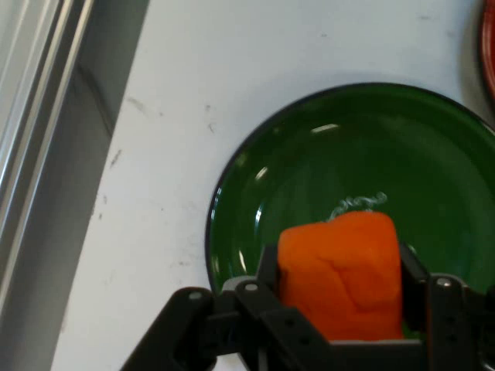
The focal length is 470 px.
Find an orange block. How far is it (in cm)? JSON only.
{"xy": [339, 264], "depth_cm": 15.5}
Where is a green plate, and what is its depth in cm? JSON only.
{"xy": [399, 151], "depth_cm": 34.8}
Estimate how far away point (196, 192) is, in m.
0.40
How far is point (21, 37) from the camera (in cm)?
52.3
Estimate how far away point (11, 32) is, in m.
0.53
